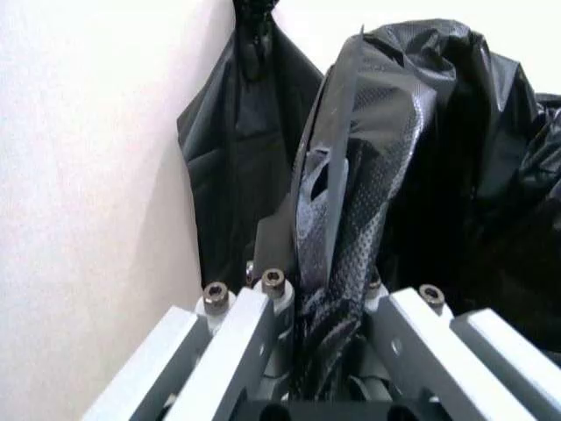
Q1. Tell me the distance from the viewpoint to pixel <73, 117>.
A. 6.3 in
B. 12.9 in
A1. B.

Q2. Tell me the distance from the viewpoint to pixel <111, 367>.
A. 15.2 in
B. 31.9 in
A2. A.

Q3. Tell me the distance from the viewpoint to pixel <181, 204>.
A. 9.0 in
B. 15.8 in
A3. B.

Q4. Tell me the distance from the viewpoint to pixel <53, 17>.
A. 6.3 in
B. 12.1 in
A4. B.

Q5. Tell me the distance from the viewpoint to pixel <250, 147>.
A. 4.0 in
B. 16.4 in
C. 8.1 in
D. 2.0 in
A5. B.

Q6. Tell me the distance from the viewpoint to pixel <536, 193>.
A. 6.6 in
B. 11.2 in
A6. A.

